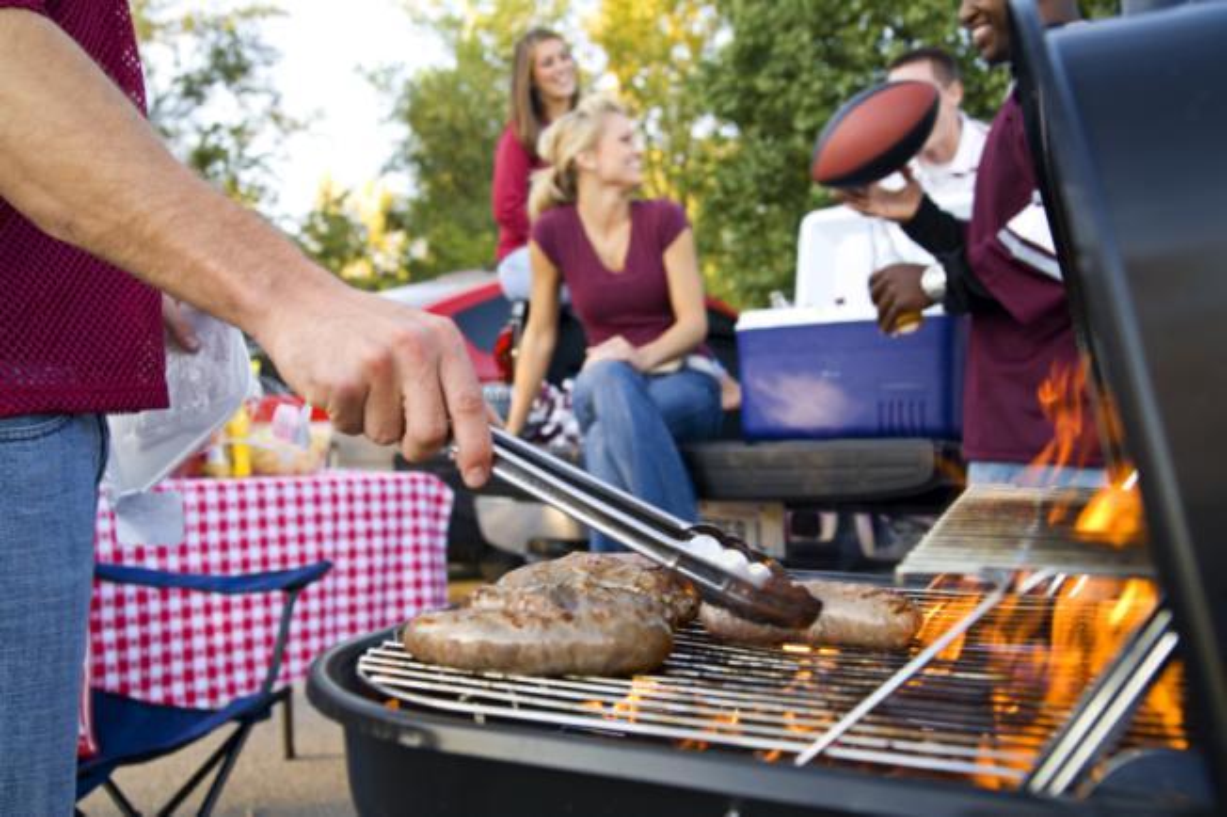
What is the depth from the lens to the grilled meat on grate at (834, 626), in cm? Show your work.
Edges: (700, 608), (921, 617)
Actual size across the line of sight ~ 28.8 cm
Apparent size = sqrt((921 - 700)**2 + (617 - 608)**2) = 221 px
Focal length ~ 1140 px
Distance = focal length * actual size / apparent size = 1140 * 28.8 / 221 = 148.6 cm
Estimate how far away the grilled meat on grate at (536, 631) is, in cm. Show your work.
Edges: (400, 632), (673, 632)
Actual size across the line of sight ~ 32.1 cm
Apparent size = 673 - 400 = 273 px
Distance = focal length * actual size / apparent size = 1140 * 32.1 / 273 = 134.0 cm
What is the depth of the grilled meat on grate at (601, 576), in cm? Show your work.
Edges: (504, 575), (696, 616)
Actual size across the line of sight ~ 28.5 cm
Apparent size = sqrt((696 - 504)**2 + (616 - 575)**2) = 196 px
Distance = focal length * actual size / apparent size = 1140 * 28.5 / 196 = 165.8 cm
